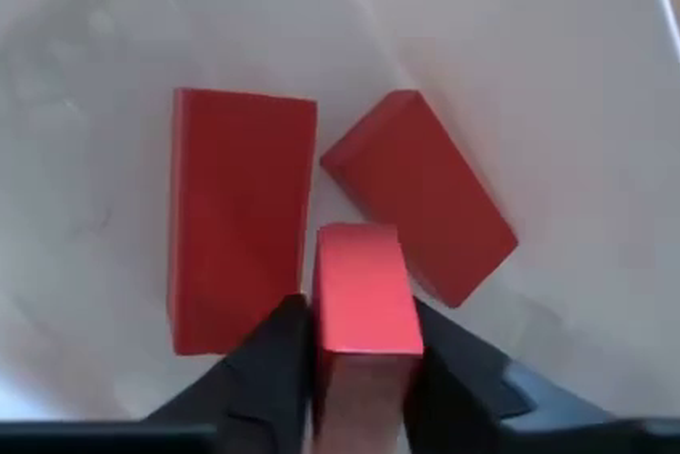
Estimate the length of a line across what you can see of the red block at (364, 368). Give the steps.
Actual size ≈ 1.5 cm
Edges: (321, 368), (414, 370)
Size in pixels = √((414 − 321)² + (370 − 368)²) = 93 px
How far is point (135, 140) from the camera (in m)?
0.138
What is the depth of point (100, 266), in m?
0.143
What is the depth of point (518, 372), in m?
0.071
